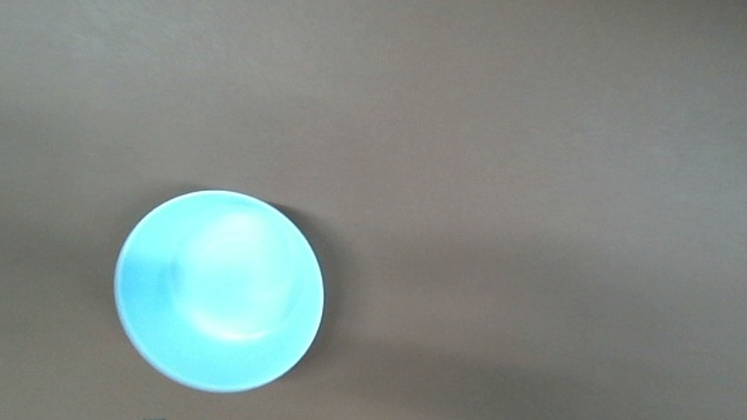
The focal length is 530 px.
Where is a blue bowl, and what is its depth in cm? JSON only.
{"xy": [218, 284], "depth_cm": 34.2}
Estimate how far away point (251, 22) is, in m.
0.318
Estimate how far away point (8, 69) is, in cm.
32.1
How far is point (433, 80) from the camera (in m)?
0.325
